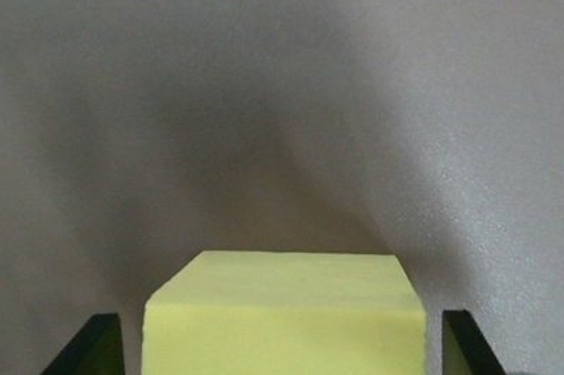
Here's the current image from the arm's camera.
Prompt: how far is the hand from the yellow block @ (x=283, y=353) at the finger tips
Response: around 5.2 cm

